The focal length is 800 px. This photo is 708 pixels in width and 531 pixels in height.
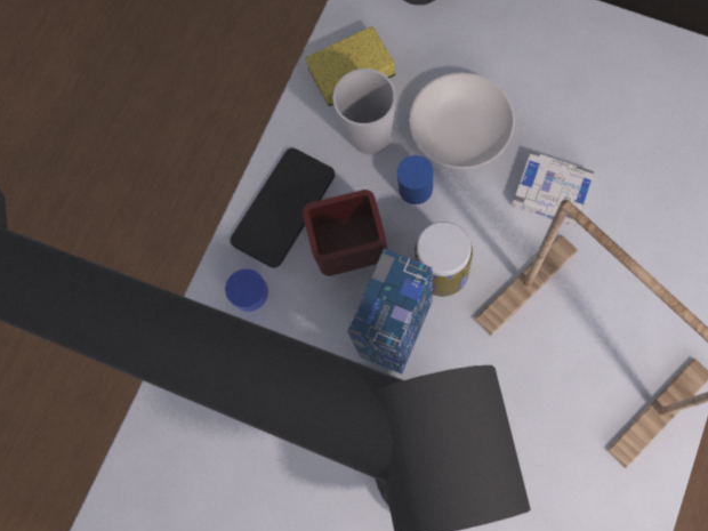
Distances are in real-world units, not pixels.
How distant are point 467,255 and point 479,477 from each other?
371 mm

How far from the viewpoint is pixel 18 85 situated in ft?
6.895

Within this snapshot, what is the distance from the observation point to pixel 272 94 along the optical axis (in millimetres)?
2035

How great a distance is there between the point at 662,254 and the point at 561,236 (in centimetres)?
13.5

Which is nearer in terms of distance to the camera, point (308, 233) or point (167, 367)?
point (167, 367)

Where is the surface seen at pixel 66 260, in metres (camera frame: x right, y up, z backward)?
(-0.266, 0.004, -0.767)

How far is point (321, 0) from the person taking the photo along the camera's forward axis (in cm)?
209.6

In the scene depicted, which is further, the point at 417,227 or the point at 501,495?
the point at 417,227

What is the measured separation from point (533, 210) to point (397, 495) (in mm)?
523

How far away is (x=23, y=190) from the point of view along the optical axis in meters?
2.021

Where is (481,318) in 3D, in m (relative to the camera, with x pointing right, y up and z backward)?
(0.161, -0.066, -1.000)

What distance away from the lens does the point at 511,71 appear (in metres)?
1.101

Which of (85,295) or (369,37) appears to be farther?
(369,37)

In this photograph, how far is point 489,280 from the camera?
3.361ft

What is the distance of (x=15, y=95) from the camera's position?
2.095 metres

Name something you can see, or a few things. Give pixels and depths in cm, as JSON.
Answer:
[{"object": "cap", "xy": [247, 290], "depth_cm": 102.3}, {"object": "cylinder", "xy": [415, 179], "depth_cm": 101.0}, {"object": "cup", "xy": [365, 106], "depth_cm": 106.7}, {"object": "box", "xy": [550, 186], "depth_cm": 102.3}]

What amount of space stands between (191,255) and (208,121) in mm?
347

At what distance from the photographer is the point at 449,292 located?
100.2 cm
